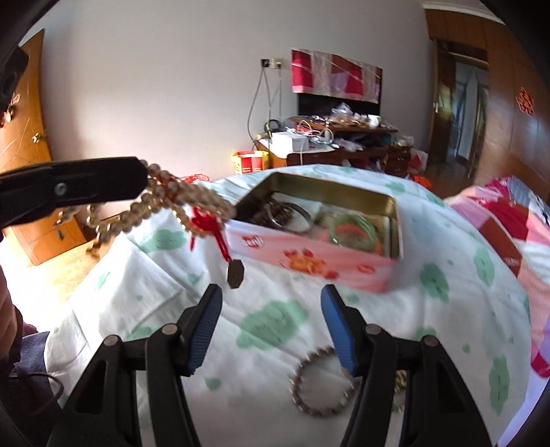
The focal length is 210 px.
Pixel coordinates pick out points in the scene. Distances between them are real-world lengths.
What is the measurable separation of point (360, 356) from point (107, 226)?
0.383 feet

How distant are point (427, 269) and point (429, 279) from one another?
0.018m

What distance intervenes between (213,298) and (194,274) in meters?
0.129

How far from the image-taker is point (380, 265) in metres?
0.175

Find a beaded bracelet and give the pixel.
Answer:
(320,382)

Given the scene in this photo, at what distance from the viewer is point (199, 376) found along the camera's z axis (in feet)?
0.433

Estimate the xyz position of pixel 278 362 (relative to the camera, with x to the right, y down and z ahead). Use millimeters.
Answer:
(8, 103, 147)

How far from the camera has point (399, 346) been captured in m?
0.064

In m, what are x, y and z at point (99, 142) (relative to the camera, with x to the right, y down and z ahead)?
(-1.190, -0.645, 1.019)

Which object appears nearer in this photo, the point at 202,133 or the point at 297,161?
the point at 297,161

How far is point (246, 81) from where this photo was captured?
3.968 feet

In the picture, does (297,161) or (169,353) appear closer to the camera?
(169,353)

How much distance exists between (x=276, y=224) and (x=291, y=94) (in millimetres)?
1534

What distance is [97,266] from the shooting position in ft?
0.748

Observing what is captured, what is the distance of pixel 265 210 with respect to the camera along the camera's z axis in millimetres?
286

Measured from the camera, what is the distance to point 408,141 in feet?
4.817

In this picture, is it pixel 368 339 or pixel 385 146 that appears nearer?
pixel 368 339

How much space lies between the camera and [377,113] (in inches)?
61.10
